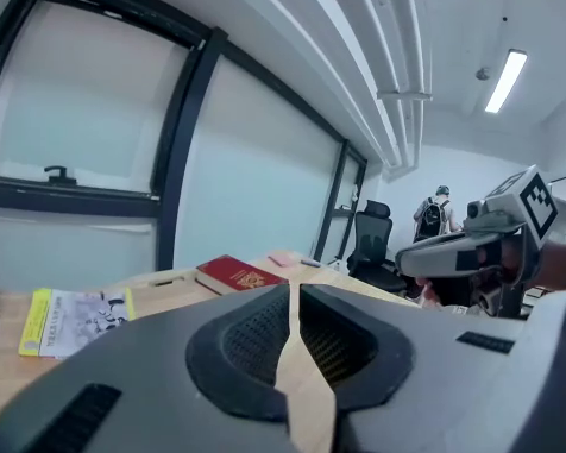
Which is farther away in this picture, the spot at (145, 119) or the spot at (178, 266)? Answer in a sentence. Answer: Of the spot at (145, 119) and the spot at (178, 266), the camera is farther from the spot at (178, 266).
i need the depth for the spot at (152, 168)
Answer in a sentence. Answer: From where the picture was taken, the spot at (152, 168) is about 70.7 centimetres away.
What depth does the camera see the spot at (327, 143) at? Answer in a sentence. Answer: In camera coordinates, the spot at (327, 143) has a depth of 172.5 centimetres.
How much distance separates the camera from the spot at (140, 95)? Answer in a sentence. Answer: The spot at (140, 95) lies at roughly 53.3 centimetres from the camera.
What is the true 3D distance from the spot at (369, 240) to the spot at (140, 95)? Answer in a sentence. Answer: In the real scene, the spot at (369, 240) and the spot at (140, 95) are separated by 221.9 centimetres, point to point.
Camera distance of the spot at (384, 280)? Answer in a sentence. Answer: The spot at (384, 280) sits 161.8 centimetres from the camera.
